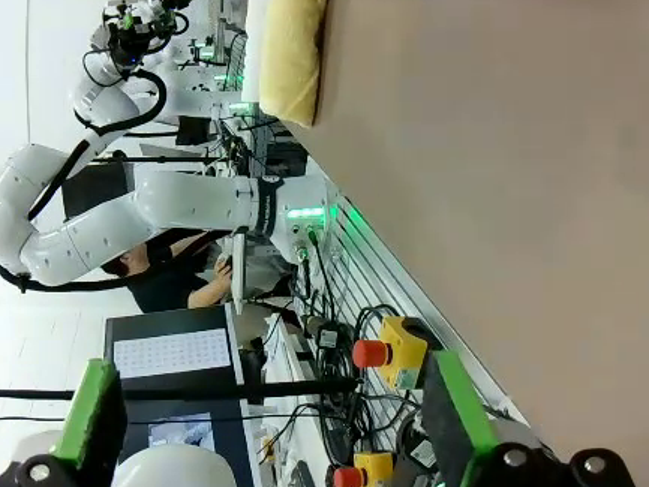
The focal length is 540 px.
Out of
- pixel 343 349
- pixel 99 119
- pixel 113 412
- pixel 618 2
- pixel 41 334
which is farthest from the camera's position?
pixel 41 334

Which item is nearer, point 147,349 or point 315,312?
point 315,312

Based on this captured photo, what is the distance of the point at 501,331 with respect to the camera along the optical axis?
13.18 inches

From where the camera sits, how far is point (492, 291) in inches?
13.67

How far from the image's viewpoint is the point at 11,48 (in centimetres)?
464.2

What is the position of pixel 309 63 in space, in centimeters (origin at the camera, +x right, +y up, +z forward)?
(-1.7, 23.5, 68.8)

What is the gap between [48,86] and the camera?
4.928 metres

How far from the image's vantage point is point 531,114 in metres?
0.304

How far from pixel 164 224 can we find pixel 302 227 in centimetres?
27.6

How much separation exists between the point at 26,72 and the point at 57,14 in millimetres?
684

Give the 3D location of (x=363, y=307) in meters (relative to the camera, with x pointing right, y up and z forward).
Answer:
(0.068, -0.112, 0.943)

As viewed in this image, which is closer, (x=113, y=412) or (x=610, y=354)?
(x=113, y=412)

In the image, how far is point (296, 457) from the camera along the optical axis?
118.5cm

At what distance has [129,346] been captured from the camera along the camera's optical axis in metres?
1.364

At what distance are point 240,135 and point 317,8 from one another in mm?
1720

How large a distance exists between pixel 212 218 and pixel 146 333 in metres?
0.540

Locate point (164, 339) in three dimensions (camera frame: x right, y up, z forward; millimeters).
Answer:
(-426, -259, 1398)

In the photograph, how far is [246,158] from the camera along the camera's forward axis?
91.72 inches

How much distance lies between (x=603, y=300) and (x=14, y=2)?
5.887 metres

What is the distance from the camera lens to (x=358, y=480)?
770mm

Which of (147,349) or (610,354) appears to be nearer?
(610,354)

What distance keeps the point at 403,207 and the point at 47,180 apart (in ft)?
2.832

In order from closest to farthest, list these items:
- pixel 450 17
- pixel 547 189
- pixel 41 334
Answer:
pixel 547 189 → pixel 450 17 → pixel 41 334
